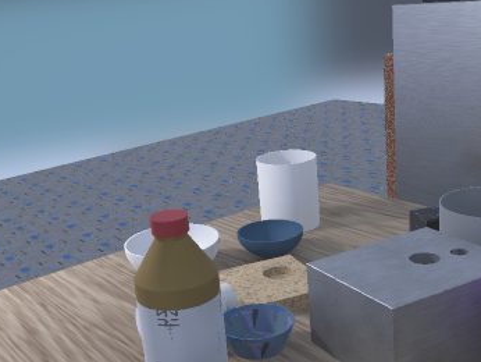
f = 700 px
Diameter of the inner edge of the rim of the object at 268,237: 78 mm
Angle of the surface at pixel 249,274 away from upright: 90°
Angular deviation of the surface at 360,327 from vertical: 0°
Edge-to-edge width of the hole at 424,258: 27 mm
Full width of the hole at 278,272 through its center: 35 mm
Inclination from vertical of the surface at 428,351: 0°
